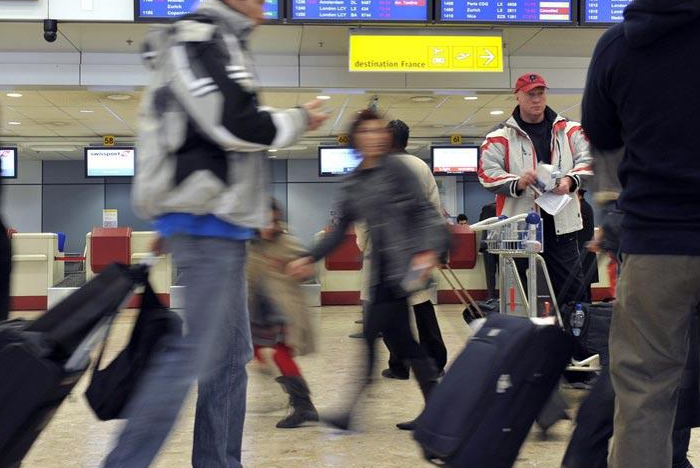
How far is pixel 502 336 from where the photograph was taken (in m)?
2.88

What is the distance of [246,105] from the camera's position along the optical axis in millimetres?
2271

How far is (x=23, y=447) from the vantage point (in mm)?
2579

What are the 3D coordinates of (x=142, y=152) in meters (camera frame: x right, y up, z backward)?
(-0.57, 0.22, -2.37)

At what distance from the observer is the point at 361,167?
3630 mm

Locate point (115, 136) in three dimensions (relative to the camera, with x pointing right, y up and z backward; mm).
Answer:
(-4645, 1928, -17073)

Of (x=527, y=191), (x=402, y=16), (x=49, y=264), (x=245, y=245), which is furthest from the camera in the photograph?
(x=49, y=264)

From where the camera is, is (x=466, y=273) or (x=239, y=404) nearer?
(x=239, y=404)

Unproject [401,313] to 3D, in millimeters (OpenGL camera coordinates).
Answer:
(218, -332, -3656)

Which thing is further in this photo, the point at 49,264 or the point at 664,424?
the point at 49,264

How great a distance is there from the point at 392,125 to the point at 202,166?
2.08 metres

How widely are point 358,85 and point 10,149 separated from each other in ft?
20.8

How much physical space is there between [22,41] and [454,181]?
12849 millimetres

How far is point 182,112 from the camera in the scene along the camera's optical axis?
2.30m

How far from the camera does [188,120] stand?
2.31m

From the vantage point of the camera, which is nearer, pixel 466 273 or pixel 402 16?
pixel 402 16

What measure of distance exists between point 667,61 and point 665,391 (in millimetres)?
709

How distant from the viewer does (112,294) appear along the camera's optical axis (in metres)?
2.56

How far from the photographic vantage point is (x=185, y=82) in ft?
7.46

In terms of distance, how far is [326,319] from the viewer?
9.35 metres

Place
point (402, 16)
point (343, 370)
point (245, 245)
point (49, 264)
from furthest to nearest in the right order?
1. point (49, 264)
2. point (402, 16)
3. point (343, 370)
4. point (245, 245)

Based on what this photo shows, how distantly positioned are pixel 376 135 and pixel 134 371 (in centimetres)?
148

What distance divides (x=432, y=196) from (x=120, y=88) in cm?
511
